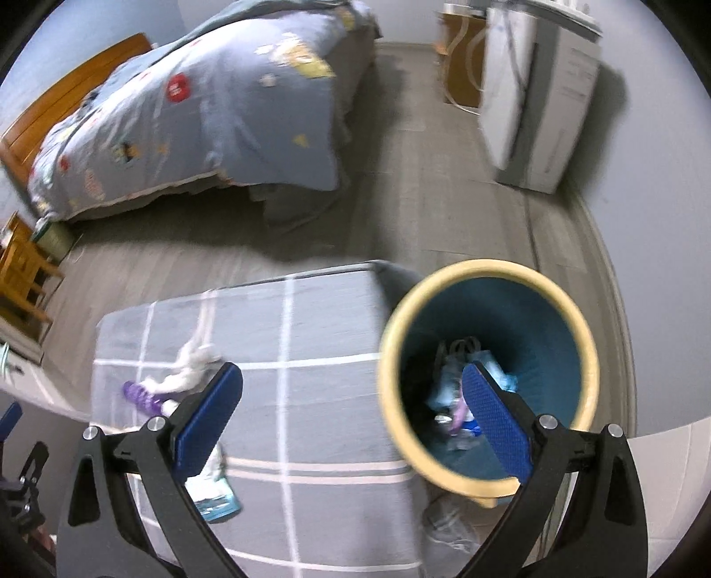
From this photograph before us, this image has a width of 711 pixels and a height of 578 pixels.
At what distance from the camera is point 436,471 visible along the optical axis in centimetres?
19.4

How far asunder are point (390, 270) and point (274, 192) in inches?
14.92

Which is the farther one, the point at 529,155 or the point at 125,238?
the point at 125,238

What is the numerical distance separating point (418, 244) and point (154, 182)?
756 mm

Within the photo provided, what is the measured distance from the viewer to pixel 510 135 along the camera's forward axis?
58.3cm

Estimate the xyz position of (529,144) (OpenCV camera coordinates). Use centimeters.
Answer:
(50.5, -41.7, 57.4)

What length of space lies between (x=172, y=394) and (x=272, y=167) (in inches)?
17.59

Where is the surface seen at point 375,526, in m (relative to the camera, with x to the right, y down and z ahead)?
(0.023, 0.234, 0.197)

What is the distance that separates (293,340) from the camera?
0.31 m

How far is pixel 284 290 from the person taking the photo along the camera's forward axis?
1.126 ft

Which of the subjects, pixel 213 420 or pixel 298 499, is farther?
pixel 298 499

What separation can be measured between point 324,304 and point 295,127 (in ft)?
1.11

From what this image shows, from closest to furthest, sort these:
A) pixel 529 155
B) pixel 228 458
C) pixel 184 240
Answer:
pixel 228 458 → pixel 529 155 → pixel 184 240

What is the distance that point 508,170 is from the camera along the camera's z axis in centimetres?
67.8

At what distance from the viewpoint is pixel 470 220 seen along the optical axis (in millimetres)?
665

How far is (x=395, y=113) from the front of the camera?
3.323 ft

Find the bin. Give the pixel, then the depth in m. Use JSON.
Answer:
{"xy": [391, 351], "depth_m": 0.256}

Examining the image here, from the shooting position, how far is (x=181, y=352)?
0.28 m
